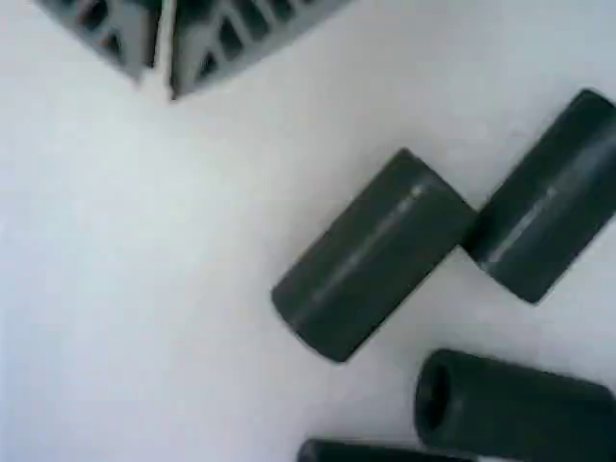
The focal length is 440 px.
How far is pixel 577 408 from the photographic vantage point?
0.444 ft

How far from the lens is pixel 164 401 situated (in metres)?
0.16

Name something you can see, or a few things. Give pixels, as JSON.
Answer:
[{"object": "sleeves", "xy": [371, 256]}]

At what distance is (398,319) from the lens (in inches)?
6.53

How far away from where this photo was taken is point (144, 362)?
0.17 metres

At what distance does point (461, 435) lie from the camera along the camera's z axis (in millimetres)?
132

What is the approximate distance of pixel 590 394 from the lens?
14.0cm

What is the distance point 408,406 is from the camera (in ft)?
0.51
